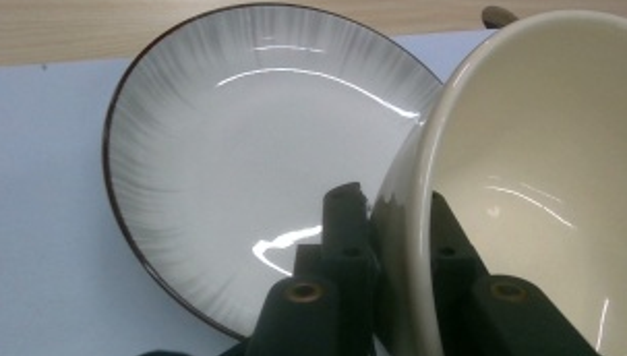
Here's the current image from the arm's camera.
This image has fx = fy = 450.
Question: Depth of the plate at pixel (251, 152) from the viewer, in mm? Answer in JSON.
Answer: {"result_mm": 220}

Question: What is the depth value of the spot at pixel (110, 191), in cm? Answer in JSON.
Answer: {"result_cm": 16.6}

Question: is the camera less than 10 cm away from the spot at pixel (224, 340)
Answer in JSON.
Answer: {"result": false}

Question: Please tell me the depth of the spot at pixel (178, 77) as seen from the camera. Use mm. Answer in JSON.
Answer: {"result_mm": 214}

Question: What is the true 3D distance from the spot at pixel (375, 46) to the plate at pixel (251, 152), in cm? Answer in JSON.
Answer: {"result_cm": 9.4}

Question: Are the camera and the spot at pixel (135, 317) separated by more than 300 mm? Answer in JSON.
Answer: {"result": false}

